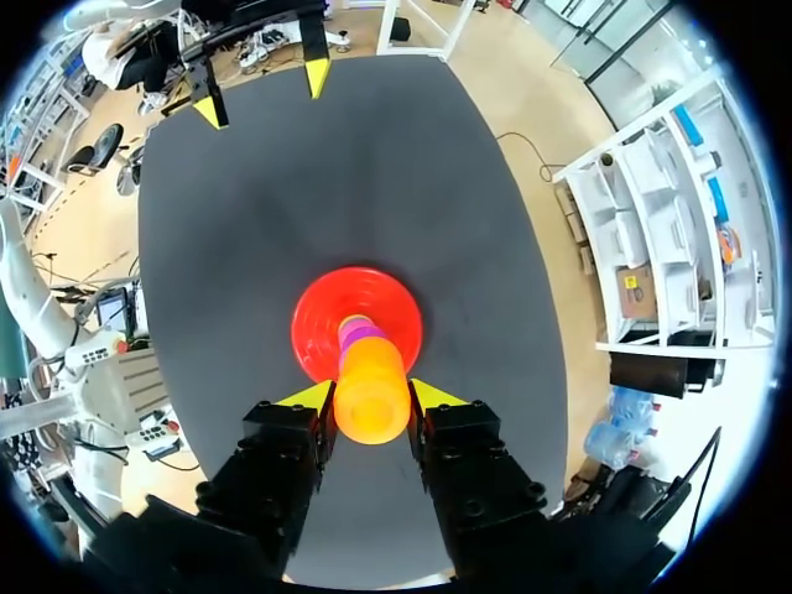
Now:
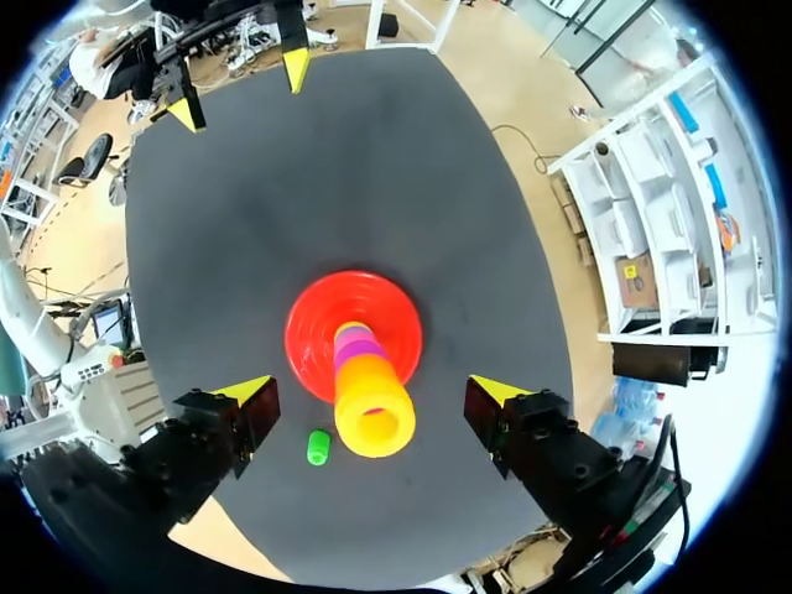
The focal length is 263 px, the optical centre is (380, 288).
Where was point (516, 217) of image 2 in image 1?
[517, 223]
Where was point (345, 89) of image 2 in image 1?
[358, 93]
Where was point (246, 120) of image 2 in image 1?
[261, 118]
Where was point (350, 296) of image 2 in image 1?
[356, 291]
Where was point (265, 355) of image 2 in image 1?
[271, 347]
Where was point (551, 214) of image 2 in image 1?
[553, 222]
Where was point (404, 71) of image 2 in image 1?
[414, 77]
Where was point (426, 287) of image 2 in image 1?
[428, 286]
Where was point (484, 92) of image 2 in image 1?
[492, 99]
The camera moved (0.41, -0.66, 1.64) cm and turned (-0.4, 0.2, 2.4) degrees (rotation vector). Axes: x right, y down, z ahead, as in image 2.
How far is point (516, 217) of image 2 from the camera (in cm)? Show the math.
Match in image 1: (517, 223)
Lens distortion: too large to triangulate
Depth by eye ~ 37.6 cm
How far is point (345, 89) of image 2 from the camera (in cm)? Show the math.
Match in image 1: (358, 93)
Lens distortion: too large to triangulate
Depth by eye ~ 35.6 cm
